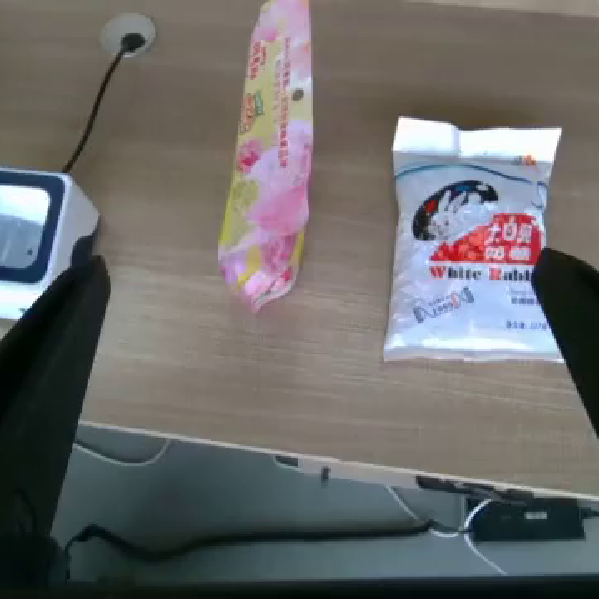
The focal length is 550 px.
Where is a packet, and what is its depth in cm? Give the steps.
Location: (471, 173)
Edges: (473, 132), (473, 360)
Size in the image = 360 - 132 = 228 px
True size ~ 19.5 cm
Distance = focal length * true size / size in the image = 550 * 19.5 / 228 = 47.0 cm
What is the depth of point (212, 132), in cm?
52.4
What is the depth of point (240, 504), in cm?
106.6
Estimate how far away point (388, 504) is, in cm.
105.8
